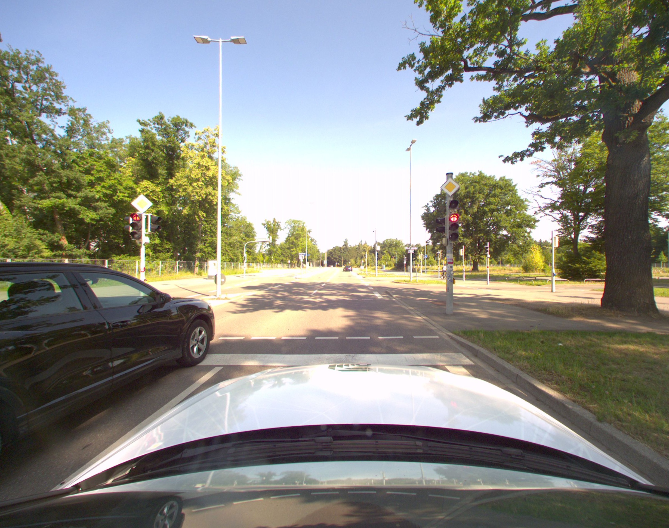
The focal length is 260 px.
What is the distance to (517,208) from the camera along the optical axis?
44.4 metres

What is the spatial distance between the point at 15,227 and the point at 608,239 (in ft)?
125

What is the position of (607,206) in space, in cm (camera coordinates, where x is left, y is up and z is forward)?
(-776, 159, 712)

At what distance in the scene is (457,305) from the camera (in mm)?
9247

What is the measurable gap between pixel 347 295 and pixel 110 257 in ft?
101

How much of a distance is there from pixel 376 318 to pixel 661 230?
28.1 m

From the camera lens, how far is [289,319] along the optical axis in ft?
24.5

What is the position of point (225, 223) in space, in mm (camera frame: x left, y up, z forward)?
(24554, 9006, 61024)

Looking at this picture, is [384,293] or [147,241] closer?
[384,293]

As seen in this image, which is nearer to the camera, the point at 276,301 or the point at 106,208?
the point at 276,301

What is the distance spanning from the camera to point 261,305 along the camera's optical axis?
1022 cm

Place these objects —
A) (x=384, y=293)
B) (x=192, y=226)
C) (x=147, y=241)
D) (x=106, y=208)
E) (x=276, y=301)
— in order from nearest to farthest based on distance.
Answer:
(x=276, y=301) → (x=384, y=293) → (x=106, y=208) → (x=147, y=241) → (x=192, y=226)

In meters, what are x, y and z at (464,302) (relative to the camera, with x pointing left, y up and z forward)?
(-5.06, -1.47, 10.06)

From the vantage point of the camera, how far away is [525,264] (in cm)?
4442

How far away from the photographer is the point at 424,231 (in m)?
54.7

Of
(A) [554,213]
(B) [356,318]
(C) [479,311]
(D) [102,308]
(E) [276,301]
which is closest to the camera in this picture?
(D) [102,308]

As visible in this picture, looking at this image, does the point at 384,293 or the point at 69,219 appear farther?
the point at 69,219

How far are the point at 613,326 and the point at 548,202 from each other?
26209 mm

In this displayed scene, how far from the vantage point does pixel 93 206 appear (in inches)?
966

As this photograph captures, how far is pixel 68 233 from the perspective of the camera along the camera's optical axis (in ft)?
80.8

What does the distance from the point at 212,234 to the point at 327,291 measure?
39.2 meters

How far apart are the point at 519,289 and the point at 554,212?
14.2 m

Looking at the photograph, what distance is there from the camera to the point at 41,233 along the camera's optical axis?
75.7 feet
